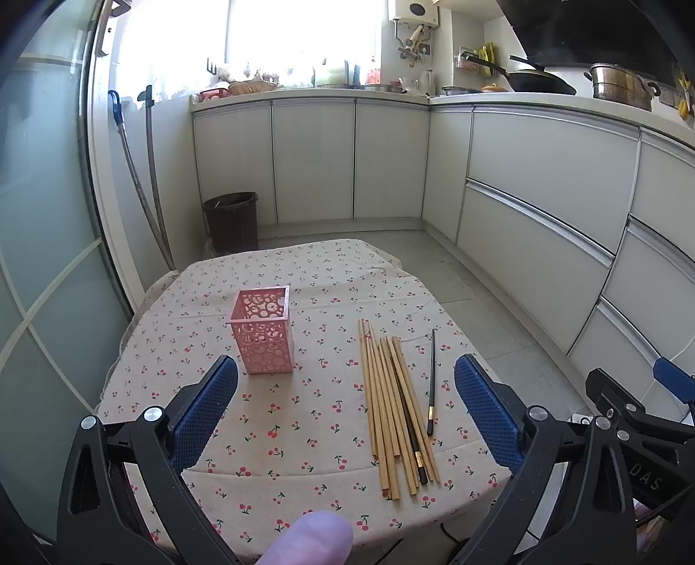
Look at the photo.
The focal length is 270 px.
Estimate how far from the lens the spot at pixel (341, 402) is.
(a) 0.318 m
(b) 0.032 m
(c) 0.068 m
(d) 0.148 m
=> (a)
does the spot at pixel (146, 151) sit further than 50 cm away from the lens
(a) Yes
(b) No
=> (a)
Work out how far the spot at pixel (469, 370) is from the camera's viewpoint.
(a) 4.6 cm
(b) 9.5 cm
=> (b)
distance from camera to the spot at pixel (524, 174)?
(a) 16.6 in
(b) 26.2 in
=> (b)
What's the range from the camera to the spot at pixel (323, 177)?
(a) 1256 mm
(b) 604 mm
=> (a)
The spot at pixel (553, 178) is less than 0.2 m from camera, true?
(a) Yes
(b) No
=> (b)
